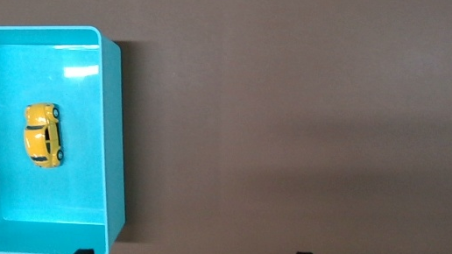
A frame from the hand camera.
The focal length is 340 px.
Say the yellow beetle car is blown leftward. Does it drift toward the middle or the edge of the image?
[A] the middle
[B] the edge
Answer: [B] the edge
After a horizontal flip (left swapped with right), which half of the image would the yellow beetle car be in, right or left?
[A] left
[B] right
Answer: [B] right
